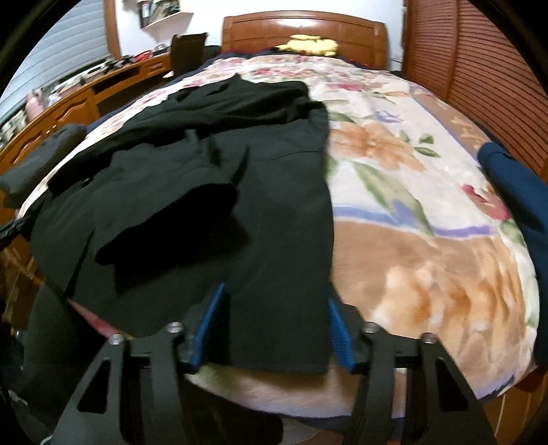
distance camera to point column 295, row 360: 0.095 m
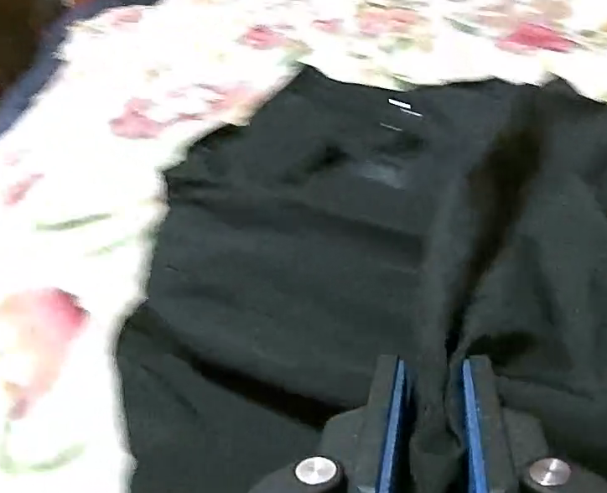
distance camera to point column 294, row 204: 0.365 m
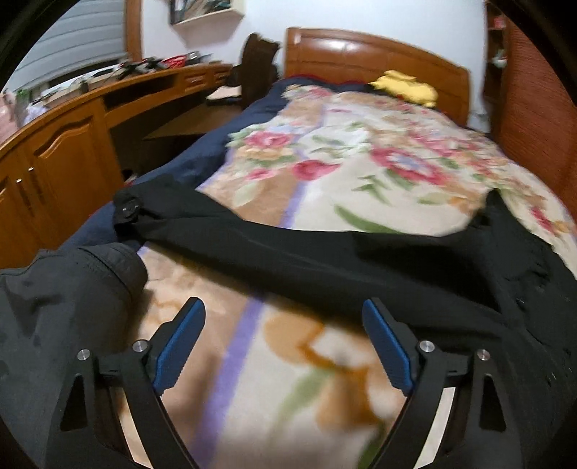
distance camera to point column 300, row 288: 0.153 m
